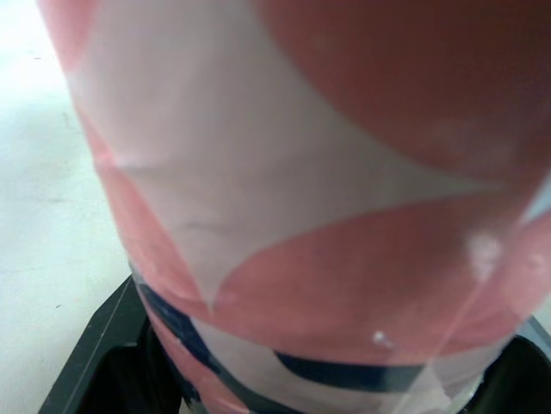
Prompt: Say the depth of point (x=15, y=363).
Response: It's about 8.3 cm away.

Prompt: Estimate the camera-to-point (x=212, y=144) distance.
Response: It's 6.8 cm away.

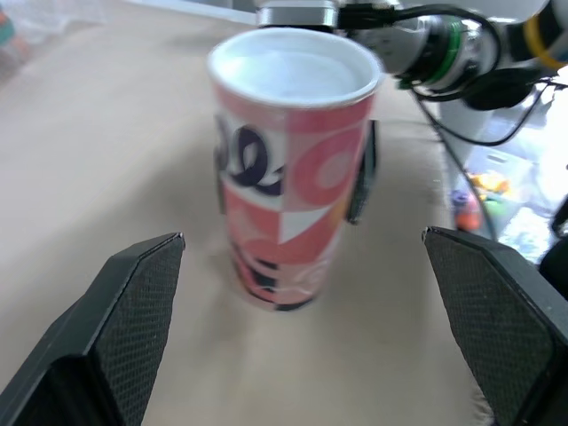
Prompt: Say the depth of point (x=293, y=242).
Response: It's about 18.0 cm away.

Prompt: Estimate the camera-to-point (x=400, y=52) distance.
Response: It's 31.8 cm away.

